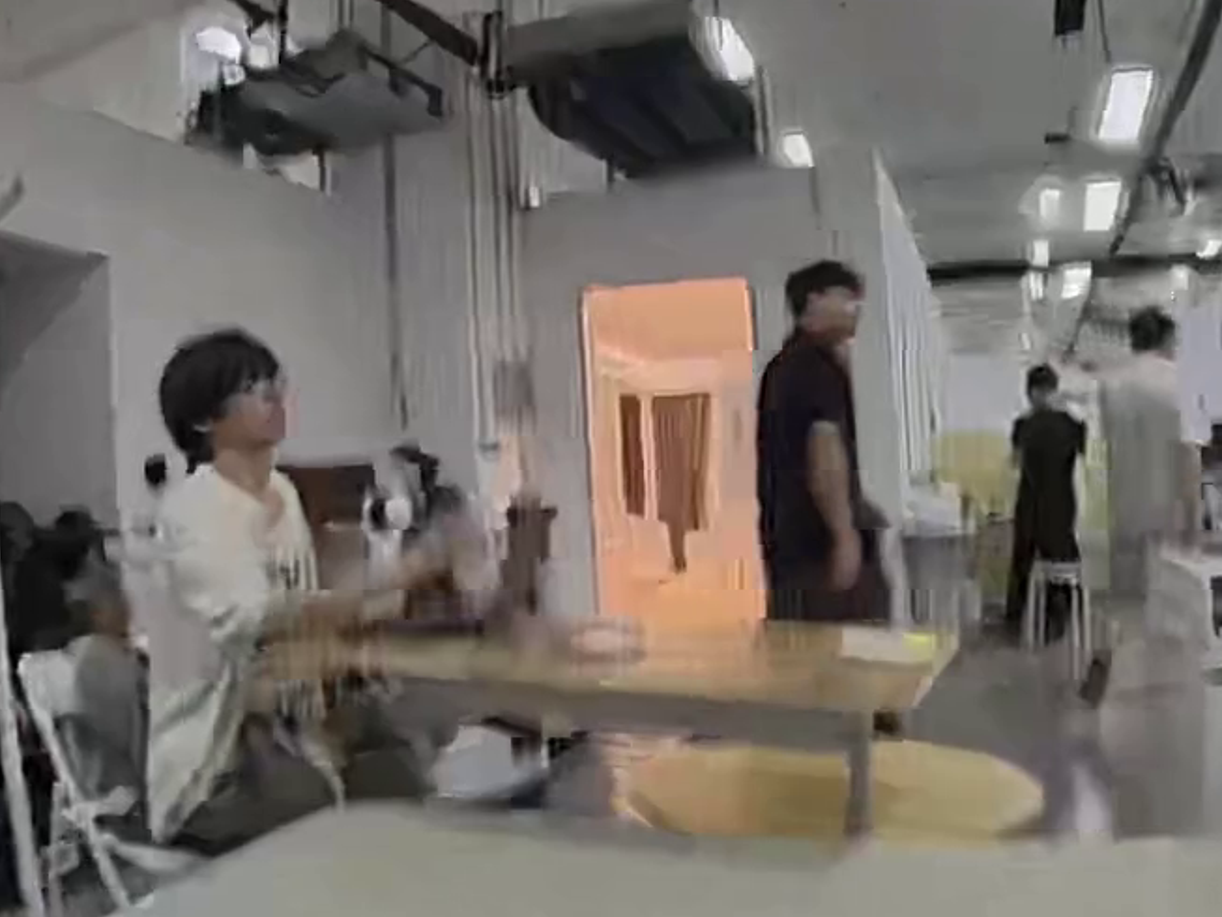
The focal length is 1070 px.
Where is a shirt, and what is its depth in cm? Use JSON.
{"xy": [242, 554], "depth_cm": 166.2}
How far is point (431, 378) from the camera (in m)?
6.331
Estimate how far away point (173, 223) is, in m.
5.007
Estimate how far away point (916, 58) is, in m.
7.725
